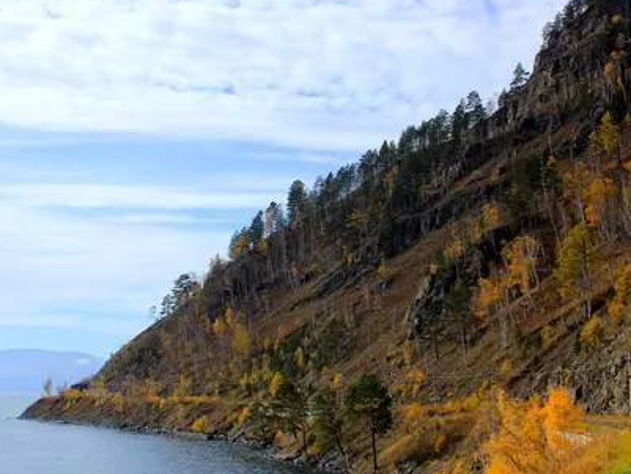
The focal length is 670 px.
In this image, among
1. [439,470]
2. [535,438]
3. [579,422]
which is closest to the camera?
[535,438]

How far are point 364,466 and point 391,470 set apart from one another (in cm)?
667

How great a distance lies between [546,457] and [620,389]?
132ft

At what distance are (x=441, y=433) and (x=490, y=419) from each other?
12.0 meters

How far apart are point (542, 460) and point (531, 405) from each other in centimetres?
1852

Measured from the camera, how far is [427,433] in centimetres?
7620

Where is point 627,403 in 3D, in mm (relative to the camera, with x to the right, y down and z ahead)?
(32758, 17492, 70111)

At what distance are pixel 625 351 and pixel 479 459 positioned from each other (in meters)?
25.6

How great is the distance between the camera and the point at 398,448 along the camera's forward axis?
77413 mm

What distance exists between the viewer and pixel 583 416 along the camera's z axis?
6744 centimetres

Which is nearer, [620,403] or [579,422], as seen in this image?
[579,422]

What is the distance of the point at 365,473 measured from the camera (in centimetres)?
7683

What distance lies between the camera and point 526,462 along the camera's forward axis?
121ft

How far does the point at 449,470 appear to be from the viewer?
2617 inches

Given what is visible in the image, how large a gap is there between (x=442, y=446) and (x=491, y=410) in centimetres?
943

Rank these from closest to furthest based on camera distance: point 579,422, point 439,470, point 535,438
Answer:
point 535,438, point 579,422, point 439,470

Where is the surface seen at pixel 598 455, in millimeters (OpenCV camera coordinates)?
(15357, 11832, 36239)

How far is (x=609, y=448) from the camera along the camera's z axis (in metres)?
38.2

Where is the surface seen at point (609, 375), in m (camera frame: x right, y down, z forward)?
(33.65, 15.79, 76.19)

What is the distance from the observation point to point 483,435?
6703 centimetres

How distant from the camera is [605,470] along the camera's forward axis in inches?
1175

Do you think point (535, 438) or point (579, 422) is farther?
point (579, 422)

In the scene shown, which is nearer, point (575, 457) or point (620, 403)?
point (575, 457)
